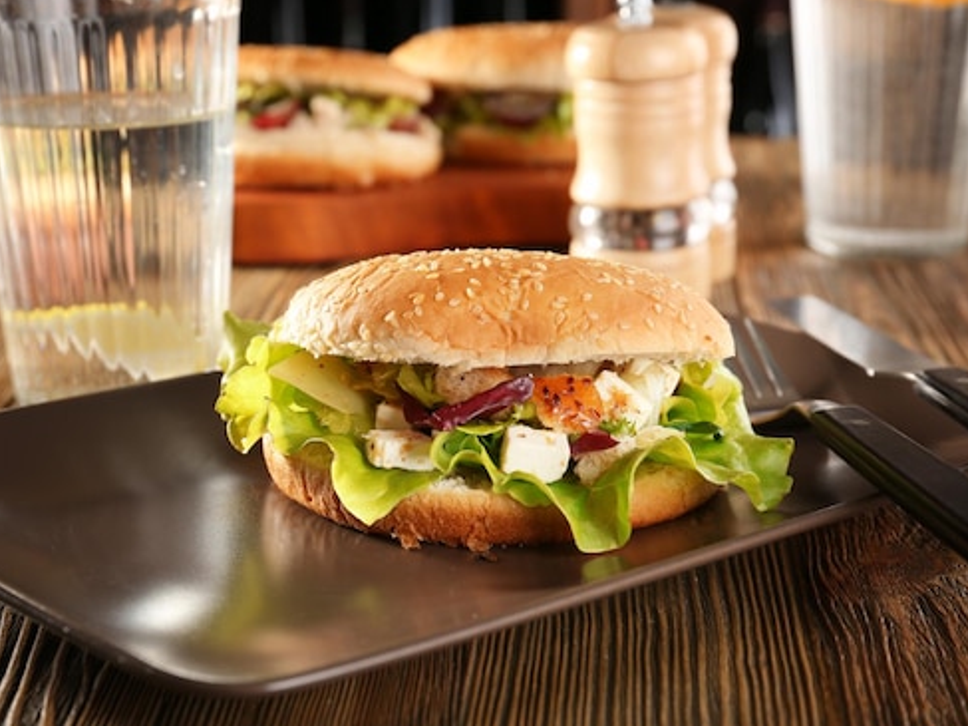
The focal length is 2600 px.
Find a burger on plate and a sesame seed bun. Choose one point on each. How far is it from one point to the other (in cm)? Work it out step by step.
Burger on plate: pixel (495, 400), depth ≈ 61.3 cm
Sesame seed bun: pixel (493, 337), depth ≈ 61.0 cm
Gap across the image ≈ 1.5 cm
Depth gap = 61.3 − 61.0 = 0.3 cm
Straight-line distance = √(gap across the image² + depth gap²) = √(1.5² + 0.3²) = 1.5 cm
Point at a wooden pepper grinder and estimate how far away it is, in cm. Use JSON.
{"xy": [641, 144], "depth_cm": 86.0}
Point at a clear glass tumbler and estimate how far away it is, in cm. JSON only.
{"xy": [102, 162], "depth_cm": 74.5}
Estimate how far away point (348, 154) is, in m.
0.994
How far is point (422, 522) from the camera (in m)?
0.599
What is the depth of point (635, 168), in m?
0.864
